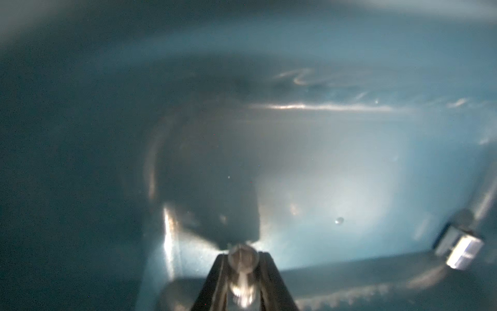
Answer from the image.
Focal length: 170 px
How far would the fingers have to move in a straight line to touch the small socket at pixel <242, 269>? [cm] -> 1.4
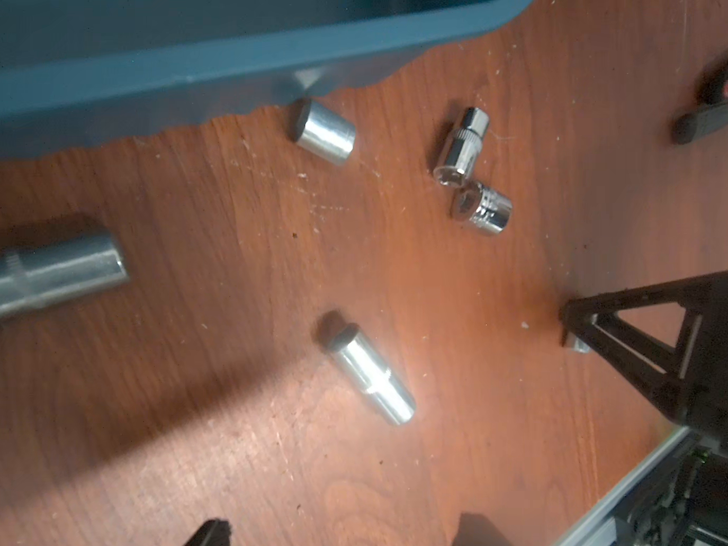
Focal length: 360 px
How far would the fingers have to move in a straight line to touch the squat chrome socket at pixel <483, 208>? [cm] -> 13.8
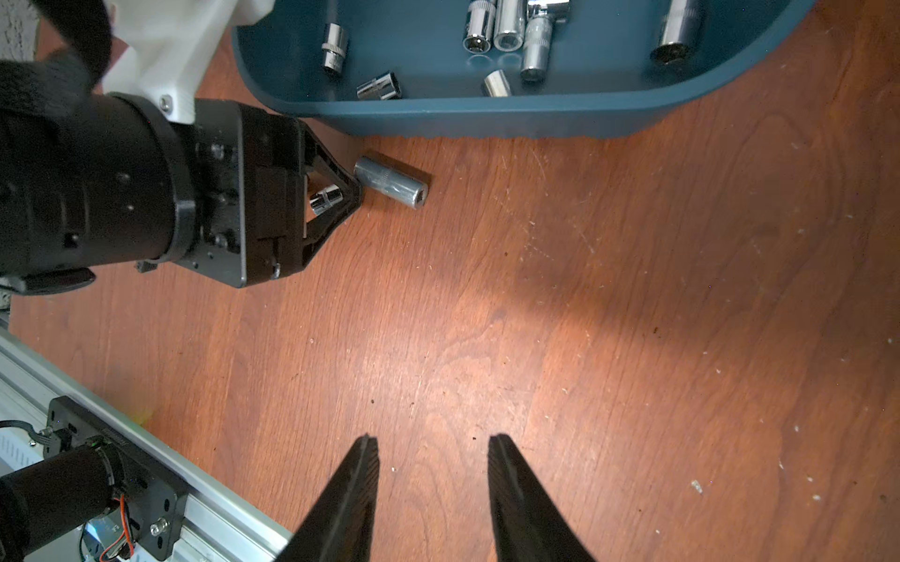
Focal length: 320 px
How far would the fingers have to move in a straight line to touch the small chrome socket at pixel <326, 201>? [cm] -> 17.4
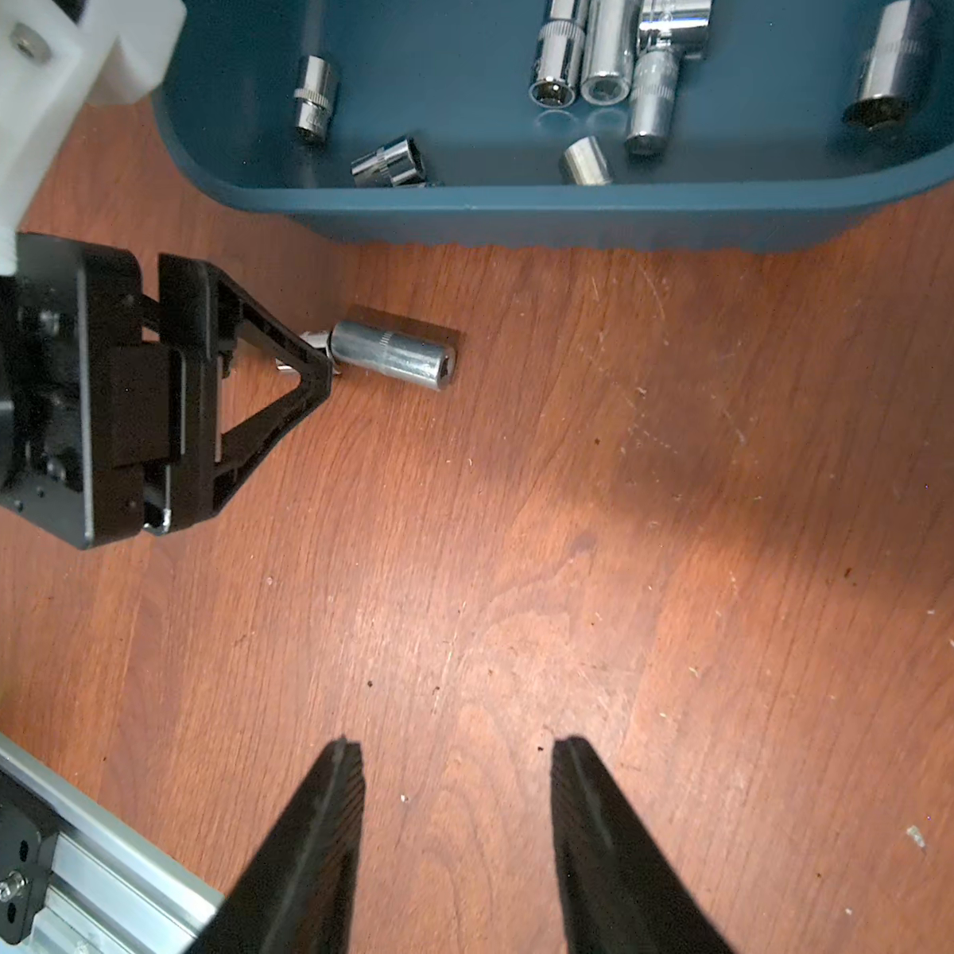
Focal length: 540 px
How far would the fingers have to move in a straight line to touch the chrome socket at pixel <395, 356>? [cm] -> 14.4
